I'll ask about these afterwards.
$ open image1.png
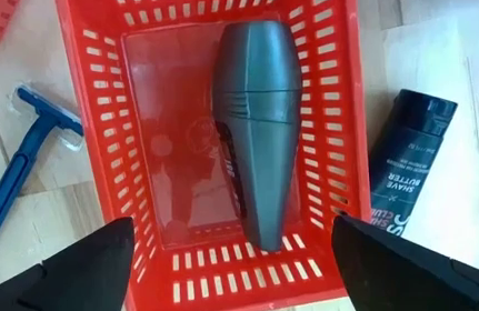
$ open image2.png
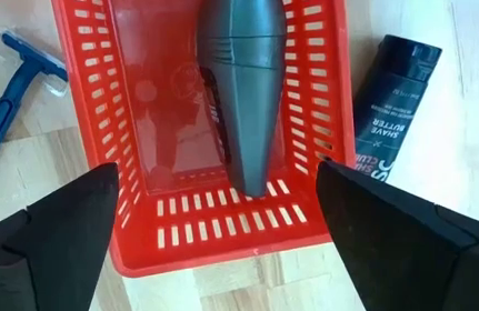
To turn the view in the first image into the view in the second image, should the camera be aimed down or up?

down

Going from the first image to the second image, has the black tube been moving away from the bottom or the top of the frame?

the bottom

